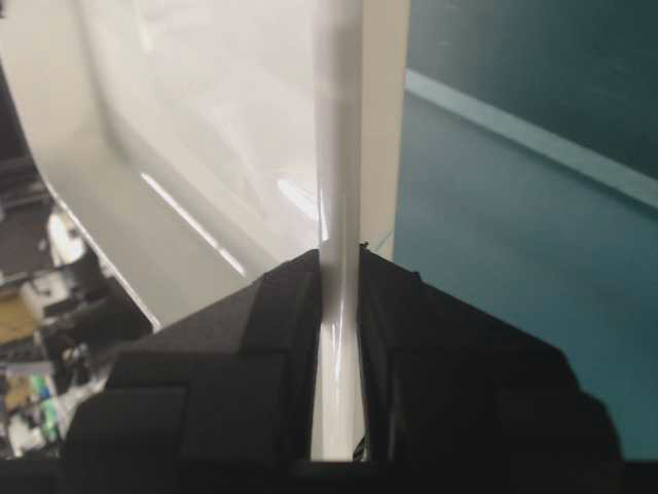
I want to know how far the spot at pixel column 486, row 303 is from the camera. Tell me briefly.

The spot at pixel column 486, row 303 lies at roughly 38.3 cm from the camera.

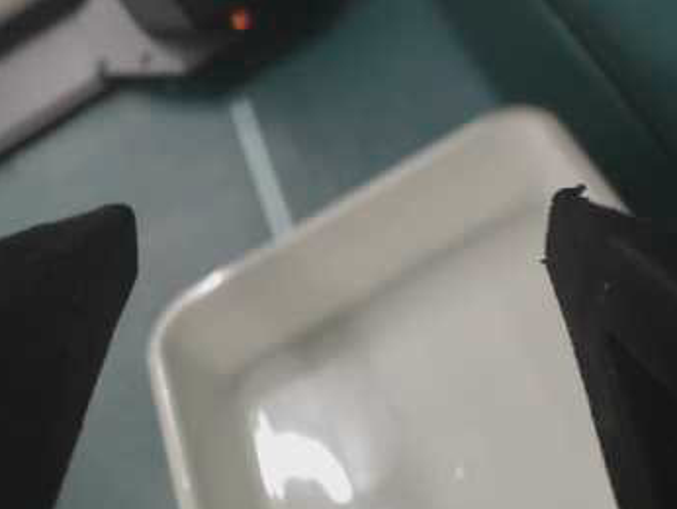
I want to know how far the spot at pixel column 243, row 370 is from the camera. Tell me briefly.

The spot at pixel column 243, row 370 lies at roughly 59.2 cm from the camera.

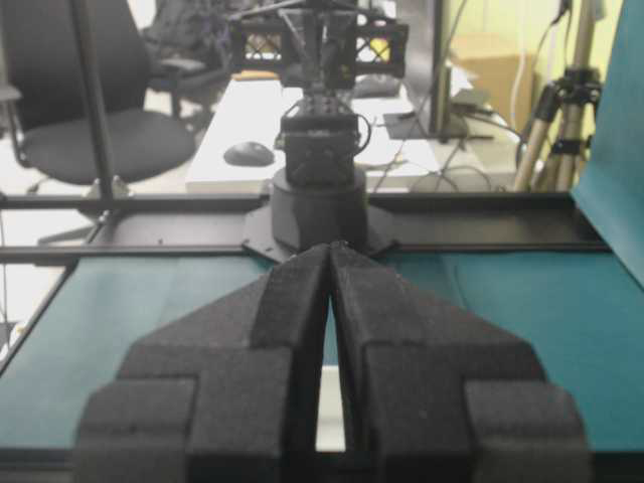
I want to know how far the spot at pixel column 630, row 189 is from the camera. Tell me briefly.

The spot at pixel column 630, row 189 lies at roughly 78.3 cm from the camera.

